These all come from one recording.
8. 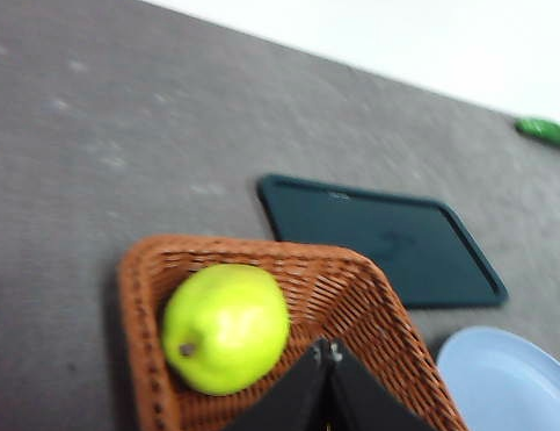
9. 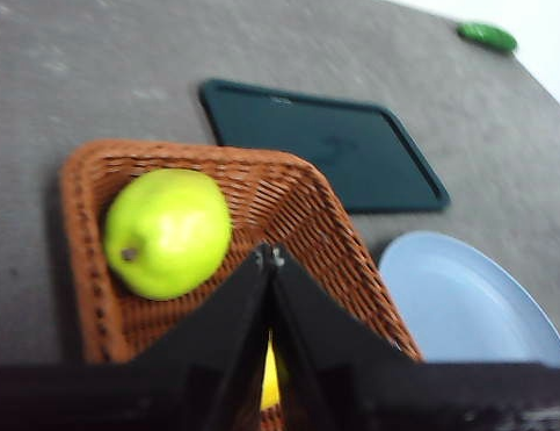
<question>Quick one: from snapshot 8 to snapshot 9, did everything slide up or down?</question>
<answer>up</answer>
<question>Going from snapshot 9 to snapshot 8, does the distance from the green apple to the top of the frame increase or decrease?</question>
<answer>increase</answer>
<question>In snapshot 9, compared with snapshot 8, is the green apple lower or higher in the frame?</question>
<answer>higher</answer>
